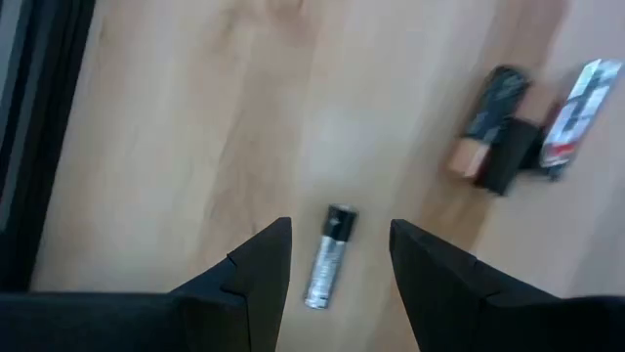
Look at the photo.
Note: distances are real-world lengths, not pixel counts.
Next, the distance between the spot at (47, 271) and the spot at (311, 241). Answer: Around 160 millimeters
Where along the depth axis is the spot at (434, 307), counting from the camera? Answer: Around 75 millimeters
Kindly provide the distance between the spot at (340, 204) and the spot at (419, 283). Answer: Around 77 millimeters
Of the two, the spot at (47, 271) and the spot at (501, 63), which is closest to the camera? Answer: The spot at (501, 63)
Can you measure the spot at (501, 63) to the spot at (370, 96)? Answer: Around 60 millimeters
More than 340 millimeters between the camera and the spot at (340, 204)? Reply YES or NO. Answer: NO
